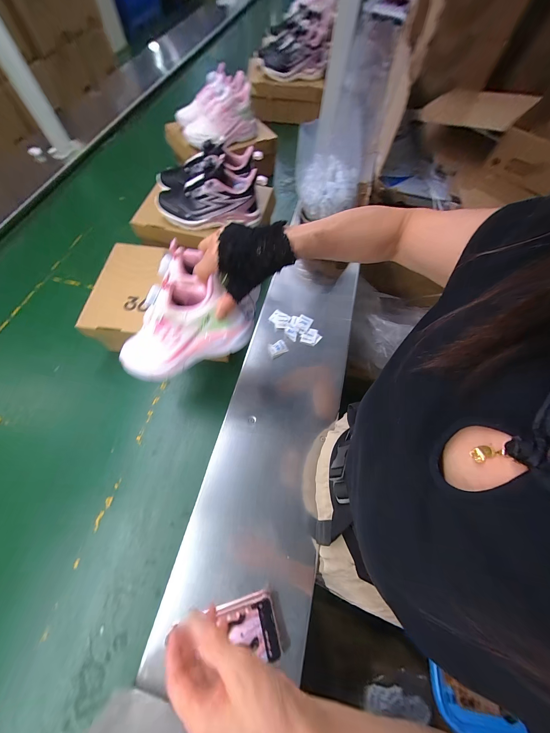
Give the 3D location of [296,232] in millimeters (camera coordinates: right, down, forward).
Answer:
(27, -166, 299)

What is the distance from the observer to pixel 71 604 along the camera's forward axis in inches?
15.90

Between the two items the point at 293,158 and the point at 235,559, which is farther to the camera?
the point at 293,158

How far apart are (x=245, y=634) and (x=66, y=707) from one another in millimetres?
281

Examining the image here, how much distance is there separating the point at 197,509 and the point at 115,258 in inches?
22.21

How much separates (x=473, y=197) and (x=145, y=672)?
148.9 cm

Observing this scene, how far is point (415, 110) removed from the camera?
1.038 meters

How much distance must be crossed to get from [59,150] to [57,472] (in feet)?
3.559

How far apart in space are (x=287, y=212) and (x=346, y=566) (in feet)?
3.237

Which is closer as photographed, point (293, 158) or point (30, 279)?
point (30, 279)

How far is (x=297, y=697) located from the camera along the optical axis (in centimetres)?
20.5

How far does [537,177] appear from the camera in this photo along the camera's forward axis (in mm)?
826

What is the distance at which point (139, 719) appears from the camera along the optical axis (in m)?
0.309

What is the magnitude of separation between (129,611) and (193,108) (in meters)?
1.264

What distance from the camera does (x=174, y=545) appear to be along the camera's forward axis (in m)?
0.438

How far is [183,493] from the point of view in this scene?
47.2cm

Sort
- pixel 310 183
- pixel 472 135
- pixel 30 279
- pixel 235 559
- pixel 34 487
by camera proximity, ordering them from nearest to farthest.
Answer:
pixel 235 559
pixel 34 487
pixel 310 183
pixel 30 279
pixel 472 135

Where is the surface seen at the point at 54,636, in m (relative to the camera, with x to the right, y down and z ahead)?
(-0.354, 0.432, 0.387)

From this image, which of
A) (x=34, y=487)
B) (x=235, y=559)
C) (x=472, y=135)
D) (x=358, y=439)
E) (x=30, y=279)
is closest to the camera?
(x=358, y=439)

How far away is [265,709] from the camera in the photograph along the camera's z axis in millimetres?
185

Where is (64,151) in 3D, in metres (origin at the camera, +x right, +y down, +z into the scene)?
(-0.739, -0.757, 0.849)

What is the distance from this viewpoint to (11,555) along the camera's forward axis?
1.390 feet

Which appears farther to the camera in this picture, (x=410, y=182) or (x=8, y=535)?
(x=410, y=182)
